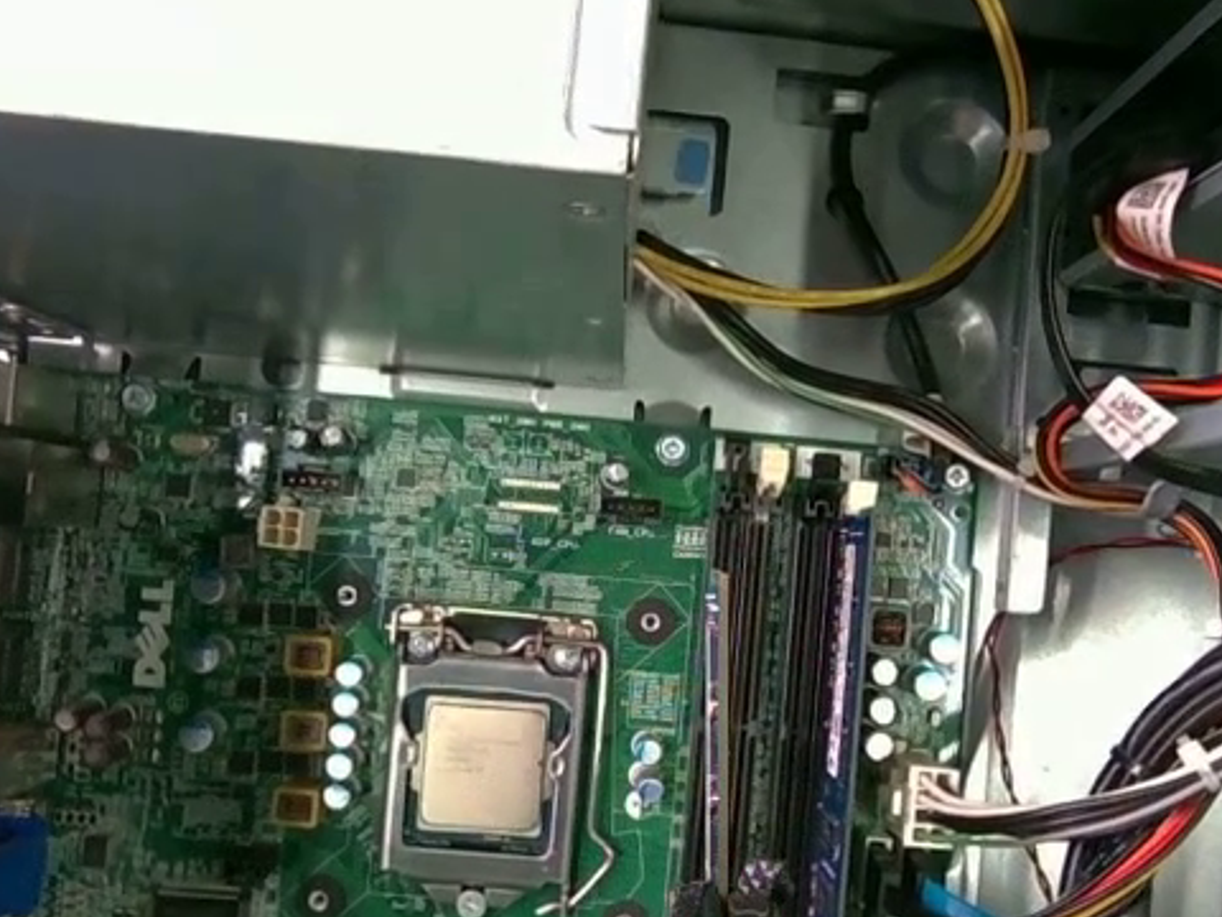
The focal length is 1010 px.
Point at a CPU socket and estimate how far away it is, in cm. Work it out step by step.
Pixel: (497, 689)
Edge pixels: (486, 902), (500, 612)
Span in the image = sqrt((500 - 486)^2 + (902 - 612)^2) = 290 px
Actual span: about 7.1 cm
Depth = focal length * actual span / span in the image = 1010 * 7.1 / 290 = 24.7 cm
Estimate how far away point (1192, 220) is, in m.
0.20
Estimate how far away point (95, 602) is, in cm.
24.6
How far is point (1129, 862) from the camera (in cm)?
20.5
